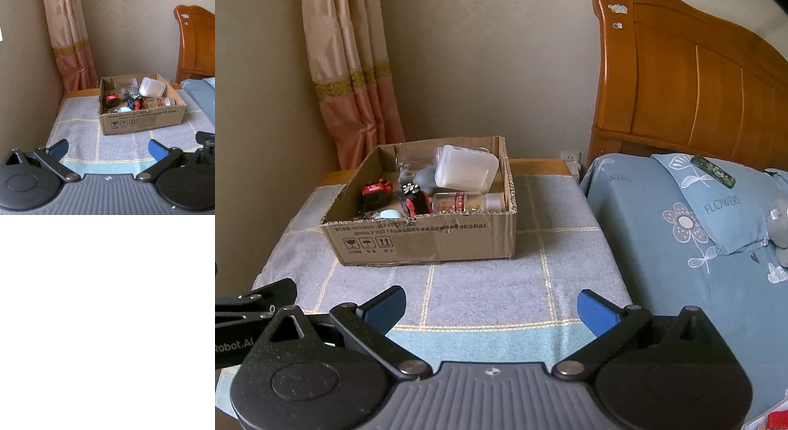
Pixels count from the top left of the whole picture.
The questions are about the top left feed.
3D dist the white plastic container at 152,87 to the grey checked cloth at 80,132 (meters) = 0.269
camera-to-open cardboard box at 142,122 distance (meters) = 0.317
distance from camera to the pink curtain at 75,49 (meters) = 0.645
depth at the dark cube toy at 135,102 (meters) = 0.357
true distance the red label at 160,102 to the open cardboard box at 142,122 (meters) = 0.086
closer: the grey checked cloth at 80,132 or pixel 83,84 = grey checked cloth at 80,132
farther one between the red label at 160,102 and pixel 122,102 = pixel 122,102
